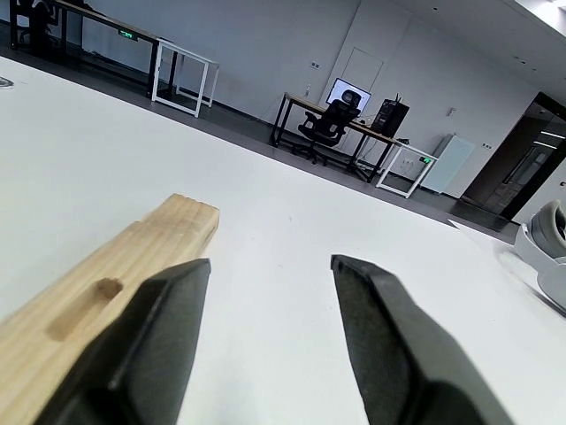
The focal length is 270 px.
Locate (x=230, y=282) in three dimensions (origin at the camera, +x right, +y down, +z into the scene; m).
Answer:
(-0.030, 0.029, 0.158)

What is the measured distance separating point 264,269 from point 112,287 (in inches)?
3.53

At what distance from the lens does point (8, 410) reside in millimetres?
63

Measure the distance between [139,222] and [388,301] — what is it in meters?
0.14

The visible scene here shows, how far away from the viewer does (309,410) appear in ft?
0.37

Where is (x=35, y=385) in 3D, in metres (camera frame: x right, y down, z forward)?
(-0.065, 0.041, 0.070)

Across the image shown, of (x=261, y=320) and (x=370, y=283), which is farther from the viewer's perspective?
(x=261, y=320)

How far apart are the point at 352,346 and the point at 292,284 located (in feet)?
0.31

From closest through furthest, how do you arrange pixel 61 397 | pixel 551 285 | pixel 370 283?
1. pixel 61 397
2. pixel 370 283
3. pixel 551 285

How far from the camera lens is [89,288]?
0.344 feet

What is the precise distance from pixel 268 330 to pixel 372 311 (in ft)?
0.28

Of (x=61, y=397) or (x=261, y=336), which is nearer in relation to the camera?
(x=61, y=397)

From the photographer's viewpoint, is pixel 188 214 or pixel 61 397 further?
pixel 188 214

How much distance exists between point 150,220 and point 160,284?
92mm

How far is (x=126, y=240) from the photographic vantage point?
0.13 meters

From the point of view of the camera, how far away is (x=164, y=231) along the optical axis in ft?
0.48

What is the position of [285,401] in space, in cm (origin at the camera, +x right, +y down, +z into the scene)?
(0.2, 7.1, 11.3)

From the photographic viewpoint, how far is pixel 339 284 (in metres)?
0.09

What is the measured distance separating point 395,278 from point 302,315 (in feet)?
0.30

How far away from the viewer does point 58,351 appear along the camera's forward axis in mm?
80

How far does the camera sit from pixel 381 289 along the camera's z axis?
0.07 metres

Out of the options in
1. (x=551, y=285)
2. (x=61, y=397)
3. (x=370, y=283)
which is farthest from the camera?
(x=551, y=285)

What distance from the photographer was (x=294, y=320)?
153mm
